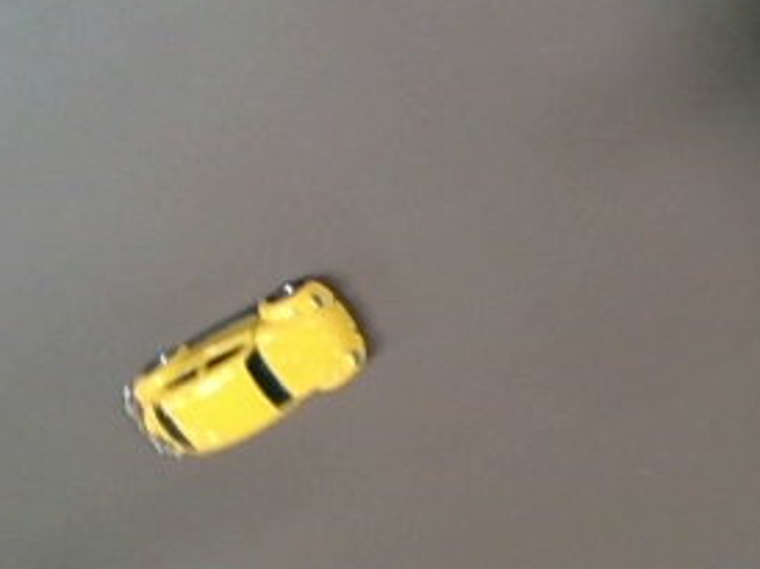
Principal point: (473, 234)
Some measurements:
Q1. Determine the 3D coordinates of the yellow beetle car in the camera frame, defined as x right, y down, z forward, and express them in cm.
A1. (-11.0, 6.7, 46.2)

